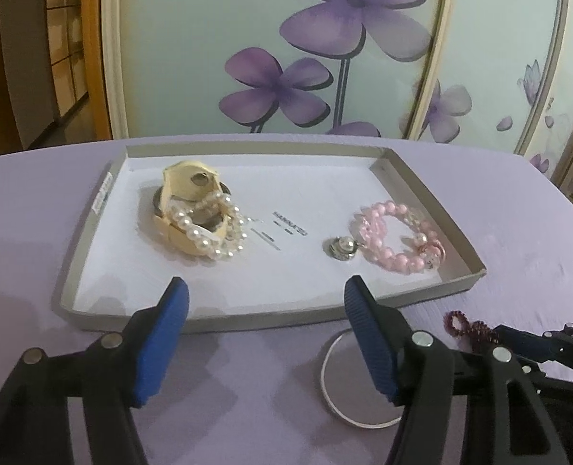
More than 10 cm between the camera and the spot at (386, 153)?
yes
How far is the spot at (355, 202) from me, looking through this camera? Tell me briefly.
27.9 cm.
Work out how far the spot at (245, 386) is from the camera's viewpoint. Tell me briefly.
14.5 cm or so.
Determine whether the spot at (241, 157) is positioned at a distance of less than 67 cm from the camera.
yes
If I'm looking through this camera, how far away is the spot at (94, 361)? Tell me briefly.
About 6.1 cm.
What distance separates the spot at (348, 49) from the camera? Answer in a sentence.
That's 59.7 cm.
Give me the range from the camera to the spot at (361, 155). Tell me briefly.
Around 32.0 cm.
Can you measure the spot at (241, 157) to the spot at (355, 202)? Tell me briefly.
Looks like 12.3 cm.
